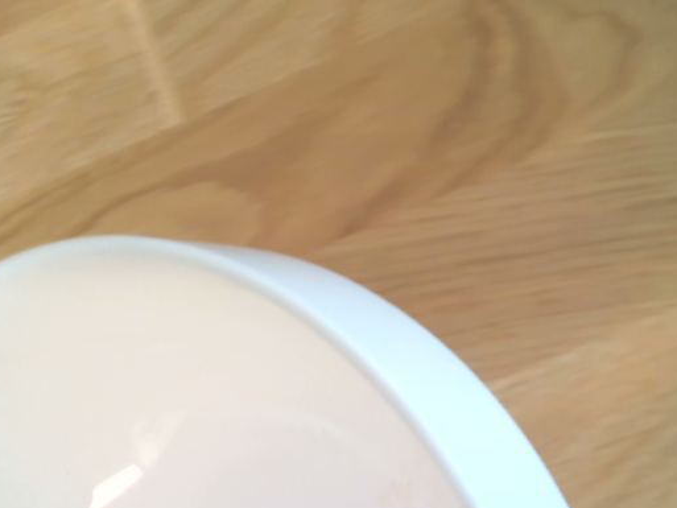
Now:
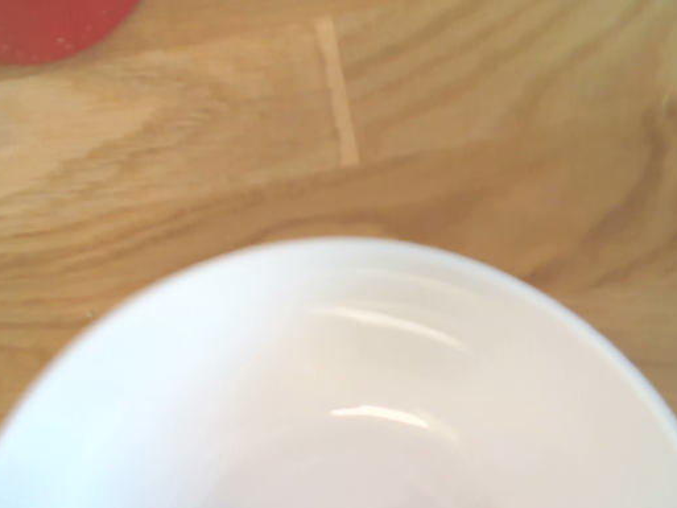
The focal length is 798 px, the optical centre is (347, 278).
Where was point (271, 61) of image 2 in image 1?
[74, 37]
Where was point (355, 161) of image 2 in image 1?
[179, 120]
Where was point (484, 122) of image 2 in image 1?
[303, 49]
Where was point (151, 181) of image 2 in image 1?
out of view
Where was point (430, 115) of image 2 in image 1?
[247, 55]
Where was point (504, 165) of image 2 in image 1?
[332, 89]
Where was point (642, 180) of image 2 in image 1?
[474, 72]
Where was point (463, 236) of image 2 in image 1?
[303, 172]
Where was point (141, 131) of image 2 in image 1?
out of view
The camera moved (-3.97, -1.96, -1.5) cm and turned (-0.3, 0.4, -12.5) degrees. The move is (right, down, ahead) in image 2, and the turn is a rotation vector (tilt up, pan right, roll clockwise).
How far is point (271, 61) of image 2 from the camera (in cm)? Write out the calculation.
Match in image 1: (74, 37)
Lens distortion: small
Without the rotation = (74, 37) rotated by (0.3, -0.4, 12.5) degrees = (127, -22)
Parallax in x = 127 - 271 = -144 px
Pixels from centre = 127 - 347 = -220 px
Depth = (focal length * move right - pixels from centre * move ahead) / parallax = (798 * (-3.97) - (-220) * (-1.5)) / (-144) = (-3168.06 - 330) / (-144) = -3498.06 / (-144) = 24.3 cm
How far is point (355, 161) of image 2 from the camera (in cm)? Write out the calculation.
Match in image 1: (179, 120)
Lens distortion: small
Without the rotation = (179, 120) rotated by (0.3, -0.4, 12.5) degrees = (212, 82)
Parallax in x = 212 - 355 = -143 px
Pixels from centre = 212 - 347 = -135 px
Depth = (focal length * move right - pixels from centre * move ahead) / parallax = (798 * (-3.97) - (-135) * (-1.5)) / (-143) = (-3168.06 - 202.5) / (-143) = -3370.56 / (-143) = 23.6 cm
